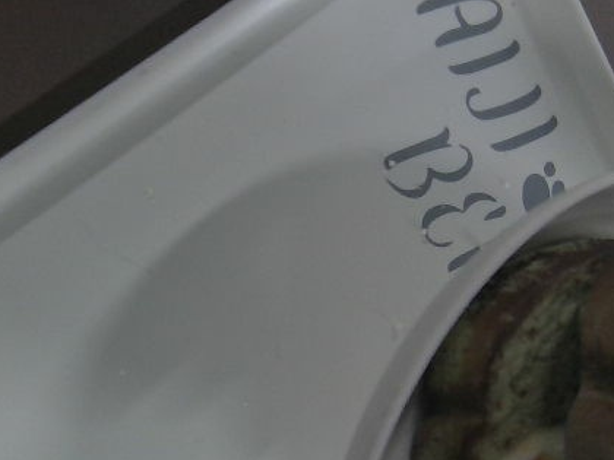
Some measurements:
camera range to the spot at column 274, row 243: 18 centimeters
Euclidean distance the spot at column 369, row 60 to the spot at column 389, row 156: 3 centimeters
the spot at column 361, row 102/the spot at column 78, row 351 farther from lens: The spot at column 361, row 102
